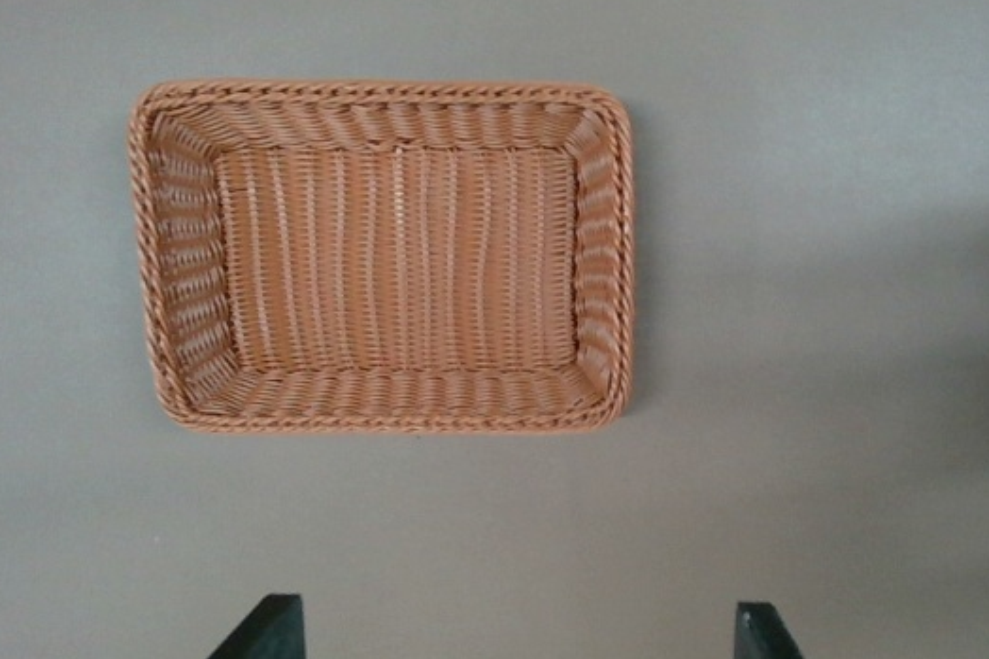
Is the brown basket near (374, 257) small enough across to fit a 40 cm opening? yep
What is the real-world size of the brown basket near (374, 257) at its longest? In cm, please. It measures roughly 34.6 cm.
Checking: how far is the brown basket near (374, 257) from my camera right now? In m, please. Approximately 0.574 m.
